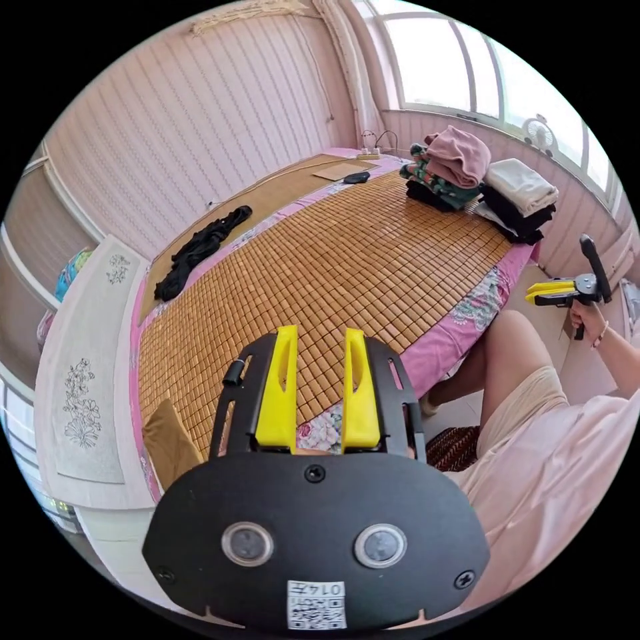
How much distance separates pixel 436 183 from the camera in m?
0.56

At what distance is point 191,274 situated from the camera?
92.9 cm

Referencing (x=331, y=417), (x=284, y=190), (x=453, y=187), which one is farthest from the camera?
(x=284, y=190)

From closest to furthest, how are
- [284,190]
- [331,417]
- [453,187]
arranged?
[331,417] < [453,187] < [284,190]

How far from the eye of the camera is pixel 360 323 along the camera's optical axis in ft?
1.70

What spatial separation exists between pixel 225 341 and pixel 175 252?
1.29m

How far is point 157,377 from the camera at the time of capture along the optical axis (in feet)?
2.13

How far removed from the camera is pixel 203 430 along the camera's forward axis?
1.602ft

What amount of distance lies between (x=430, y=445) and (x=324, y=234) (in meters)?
1.05

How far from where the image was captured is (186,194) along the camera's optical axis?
47.06 inches

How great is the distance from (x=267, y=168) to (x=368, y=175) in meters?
1.13

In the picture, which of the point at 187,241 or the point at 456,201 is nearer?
the point at 456,201

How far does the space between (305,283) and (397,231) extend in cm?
42.0

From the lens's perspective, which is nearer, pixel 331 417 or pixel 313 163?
pixel 331 417

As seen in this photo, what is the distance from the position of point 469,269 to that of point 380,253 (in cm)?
32.1

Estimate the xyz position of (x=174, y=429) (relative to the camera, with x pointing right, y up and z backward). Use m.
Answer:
(-0.499, -0.345, -0.466)

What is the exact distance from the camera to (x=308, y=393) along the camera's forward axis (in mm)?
466

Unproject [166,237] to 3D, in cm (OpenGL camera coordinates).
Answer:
(-152.8, 89.2, -134.9)

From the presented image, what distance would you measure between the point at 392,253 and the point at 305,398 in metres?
0.55

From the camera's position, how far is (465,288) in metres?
0.48

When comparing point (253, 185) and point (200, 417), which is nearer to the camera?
point (200, 417)

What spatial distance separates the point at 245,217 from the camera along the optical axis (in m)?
1.04

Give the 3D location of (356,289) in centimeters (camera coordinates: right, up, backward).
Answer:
(11.1, 12.1, -57.9)
